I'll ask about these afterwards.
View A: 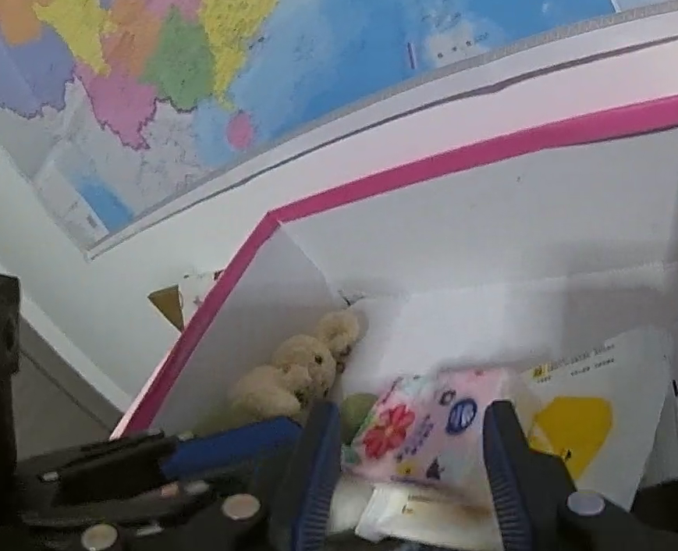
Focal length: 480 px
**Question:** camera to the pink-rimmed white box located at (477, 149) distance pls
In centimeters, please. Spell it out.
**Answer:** Twenty-four centimetres.

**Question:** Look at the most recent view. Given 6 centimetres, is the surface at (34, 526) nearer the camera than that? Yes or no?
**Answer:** No.

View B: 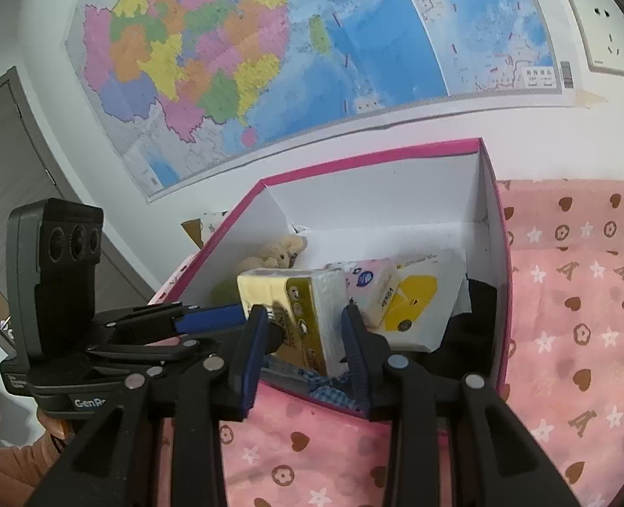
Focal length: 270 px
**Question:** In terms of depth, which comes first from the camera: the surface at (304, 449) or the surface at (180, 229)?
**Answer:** The surface at (304, 449).

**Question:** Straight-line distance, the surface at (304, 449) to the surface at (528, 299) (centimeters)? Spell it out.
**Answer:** Twenty-four centimetres.

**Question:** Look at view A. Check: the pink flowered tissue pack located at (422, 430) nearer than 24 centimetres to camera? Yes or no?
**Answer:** Yes.

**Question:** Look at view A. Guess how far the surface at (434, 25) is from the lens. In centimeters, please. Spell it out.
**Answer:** Twenty-three centimetres.

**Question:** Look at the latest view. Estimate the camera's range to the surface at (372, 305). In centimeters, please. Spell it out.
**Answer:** Eighteen centimetres.

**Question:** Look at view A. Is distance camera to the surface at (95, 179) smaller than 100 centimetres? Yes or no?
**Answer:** Yes.

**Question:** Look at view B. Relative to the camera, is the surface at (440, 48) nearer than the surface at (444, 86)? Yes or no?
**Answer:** Yes.

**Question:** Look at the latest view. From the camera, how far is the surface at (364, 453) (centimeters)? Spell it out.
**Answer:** Sixteen centimetres.

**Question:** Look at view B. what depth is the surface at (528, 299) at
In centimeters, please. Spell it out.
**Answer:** Eighteen centimetres.

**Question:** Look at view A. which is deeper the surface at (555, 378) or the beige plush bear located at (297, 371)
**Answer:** The beige plush bear located at (297, 371).

